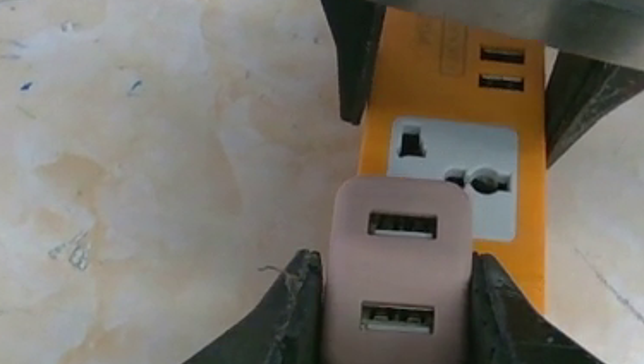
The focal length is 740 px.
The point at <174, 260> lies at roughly 215 mm from the camera.
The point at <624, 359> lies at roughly 196 mm from the camera.
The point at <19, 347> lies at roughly 205 mm from the camera.
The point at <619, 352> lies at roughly 197 mm from the camera.
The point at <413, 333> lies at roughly 124 mm from the camera.
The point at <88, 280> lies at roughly 213 mm from the camera.
